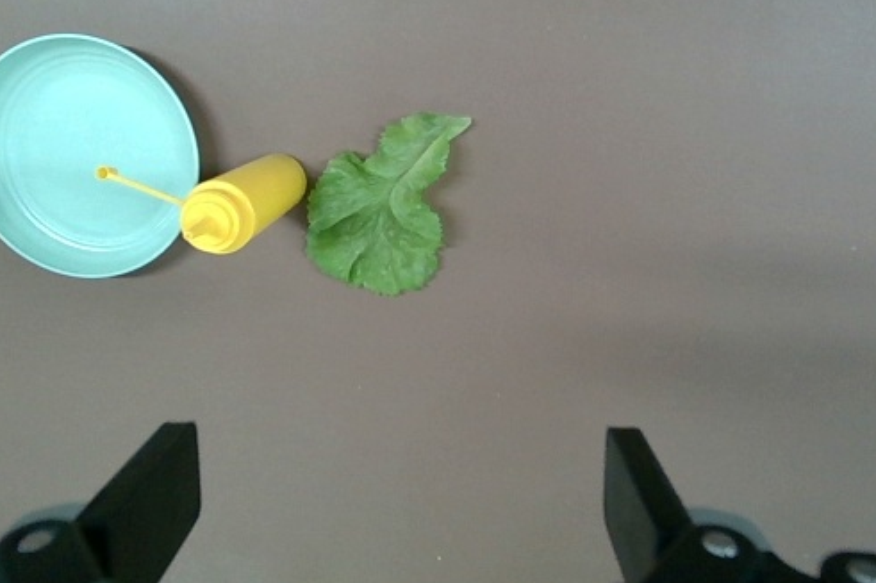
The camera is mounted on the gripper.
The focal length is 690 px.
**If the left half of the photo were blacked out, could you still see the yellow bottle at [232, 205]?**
no

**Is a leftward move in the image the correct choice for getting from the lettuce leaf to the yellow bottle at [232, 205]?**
yes

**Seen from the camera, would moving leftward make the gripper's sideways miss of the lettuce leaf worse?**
no

